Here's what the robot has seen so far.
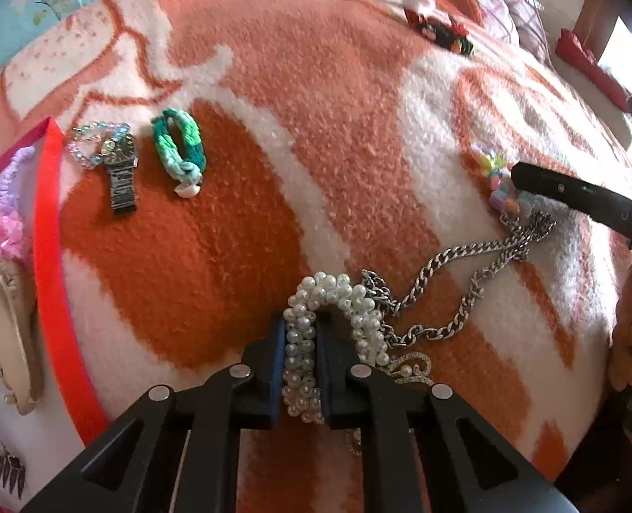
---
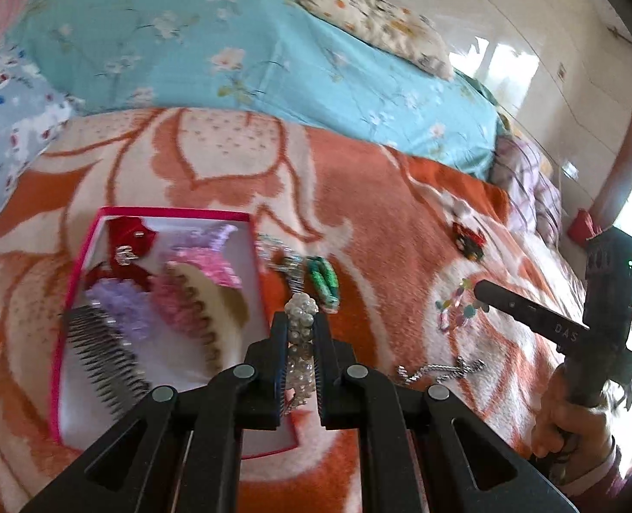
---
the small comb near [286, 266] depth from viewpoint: 342mm
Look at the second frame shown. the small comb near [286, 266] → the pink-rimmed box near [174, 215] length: 162mm
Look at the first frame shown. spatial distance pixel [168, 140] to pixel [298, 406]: 181mm
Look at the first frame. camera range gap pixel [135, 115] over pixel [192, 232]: 26mm
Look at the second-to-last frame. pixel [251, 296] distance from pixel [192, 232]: 51mm
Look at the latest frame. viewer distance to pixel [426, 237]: 468mm
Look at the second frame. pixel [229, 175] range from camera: 405mm
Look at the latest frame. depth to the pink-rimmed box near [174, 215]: 306mm
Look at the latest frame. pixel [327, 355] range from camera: 88mm
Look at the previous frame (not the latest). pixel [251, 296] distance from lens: 127mm
